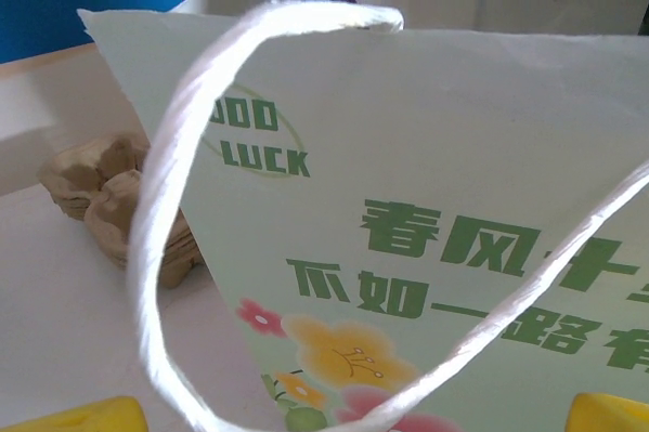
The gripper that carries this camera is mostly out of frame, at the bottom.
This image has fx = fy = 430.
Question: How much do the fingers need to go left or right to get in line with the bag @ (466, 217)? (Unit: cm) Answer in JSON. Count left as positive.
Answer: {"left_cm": -2.9}

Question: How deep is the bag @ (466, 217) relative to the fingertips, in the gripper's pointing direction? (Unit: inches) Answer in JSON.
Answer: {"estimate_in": 1.4}

